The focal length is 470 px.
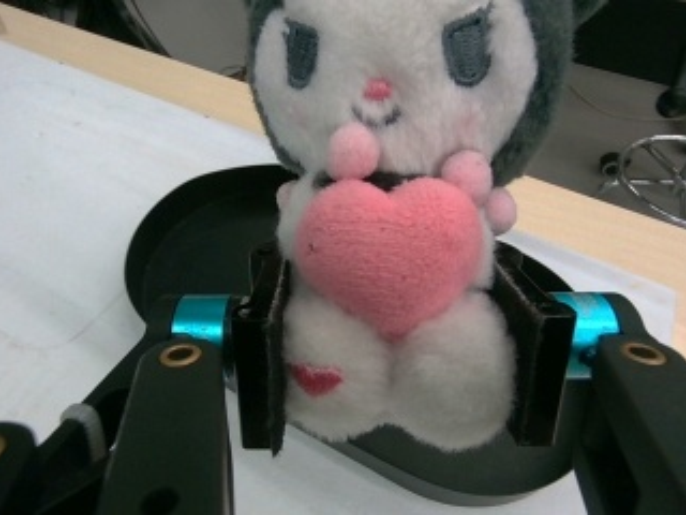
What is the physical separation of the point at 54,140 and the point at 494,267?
0.442 metres

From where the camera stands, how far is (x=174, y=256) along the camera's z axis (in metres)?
0.330

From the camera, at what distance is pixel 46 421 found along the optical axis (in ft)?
0.848

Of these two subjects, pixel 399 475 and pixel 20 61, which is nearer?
pixel 399 475

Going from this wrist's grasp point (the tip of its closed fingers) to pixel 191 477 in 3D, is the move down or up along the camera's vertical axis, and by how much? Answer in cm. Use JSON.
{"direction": "down", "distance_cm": 1.7}

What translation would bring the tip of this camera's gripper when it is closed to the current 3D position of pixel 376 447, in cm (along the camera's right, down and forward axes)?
(1.1, 9.5, 13.7)

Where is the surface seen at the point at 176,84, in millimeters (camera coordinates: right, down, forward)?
(-179, -185, 494)

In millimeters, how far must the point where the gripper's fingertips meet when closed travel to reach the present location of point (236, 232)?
246

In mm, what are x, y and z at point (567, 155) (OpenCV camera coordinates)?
(669, -305, 1402)

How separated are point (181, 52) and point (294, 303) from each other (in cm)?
199.9

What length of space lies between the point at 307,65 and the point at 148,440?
6.3cm

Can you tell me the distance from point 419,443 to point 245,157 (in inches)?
10.36

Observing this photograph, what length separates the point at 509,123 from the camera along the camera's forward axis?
0.279 ft

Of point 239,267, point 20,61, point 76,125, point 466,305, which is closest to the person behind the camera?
point 466,305

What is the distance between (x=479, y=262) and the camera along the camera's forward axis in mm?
84

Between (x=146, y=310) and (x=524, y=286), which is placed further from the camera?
(x=146, y=310)

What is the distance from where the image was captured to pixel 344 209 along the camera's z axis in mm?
77

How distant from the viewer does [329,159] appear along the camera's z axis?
84 millimetres

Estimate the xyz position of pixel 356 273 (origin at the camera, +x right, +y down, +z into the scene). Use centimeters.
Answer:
(0.2, 0.3, 7.7)

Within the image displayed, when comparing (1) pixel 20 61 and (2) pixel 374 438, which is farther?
(1) pixel 20 61

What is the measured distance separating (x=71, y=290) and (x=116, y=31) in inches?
53.34

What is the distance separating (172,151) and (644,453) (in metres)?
0.405

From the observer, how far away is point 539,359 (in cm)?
7.7

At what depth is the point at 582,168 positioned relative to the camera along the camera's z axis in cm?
136.7

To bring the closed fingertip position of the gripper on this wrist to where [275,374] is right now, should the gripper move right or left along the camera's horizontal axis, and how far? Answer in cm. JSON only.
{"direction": "left", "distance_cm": 1.8}

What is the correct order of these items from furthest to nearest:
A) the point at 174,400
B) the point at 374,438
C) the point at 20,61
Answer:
the point at 20,61 > the point at 374,438 > the point at 174,400

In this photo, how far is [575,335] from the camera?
0.263ft
